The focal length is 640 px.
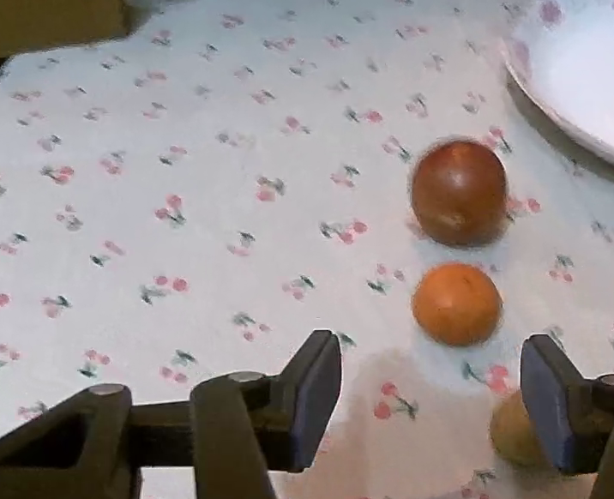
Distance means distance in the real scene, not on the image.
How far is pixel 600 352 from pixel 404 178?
0.115 m

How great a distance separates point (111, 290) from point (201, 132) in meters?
0.097

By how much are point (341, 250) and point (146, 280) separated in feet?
0.261

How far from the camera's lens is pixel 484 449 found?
0.198 meters

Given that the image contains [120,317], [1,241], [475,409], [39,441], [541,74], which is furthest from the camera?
[541,74]

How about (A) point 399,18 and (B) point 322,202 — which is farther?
(A) point 399,18

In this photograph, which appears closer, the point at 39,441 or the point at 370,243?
the point at 39,441

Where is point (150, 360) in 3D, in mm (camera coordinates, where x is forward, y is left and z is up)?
(226, 58, -40)

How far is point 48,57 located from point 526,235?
29.9 centimetres

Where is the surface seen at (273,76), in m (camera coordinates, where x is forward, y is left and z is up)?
(0.333, 0.020, 0.091)

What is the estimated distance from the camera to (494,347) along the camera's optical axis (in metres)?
0.223

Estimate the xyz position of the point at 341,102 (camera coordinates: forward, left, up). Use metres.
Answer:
(0.317, -0.017, 0.074)

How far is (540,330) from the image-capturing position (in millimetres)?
226

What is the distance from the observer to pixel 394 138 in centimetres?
29.7

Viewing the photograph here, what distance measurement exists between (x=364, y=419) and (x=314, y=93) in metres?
0.178

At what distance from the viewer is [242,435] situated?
8.9 cm

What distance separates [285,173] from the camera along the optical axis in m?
0.286

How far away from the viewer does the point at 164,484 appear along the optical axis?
195 millimetres

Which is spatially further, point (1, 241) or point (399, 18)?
point (399, 18)

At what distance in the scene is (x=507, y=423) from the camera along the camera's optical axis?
183mm

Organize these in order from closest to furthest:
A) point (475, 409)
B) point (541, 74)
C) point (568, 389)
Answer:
point (568, 389)
point (475, 409)
point (541, 74)

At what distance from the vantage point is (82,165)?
29.5 cm

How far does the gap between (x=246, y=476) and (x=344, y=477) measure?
12.7 centimetres
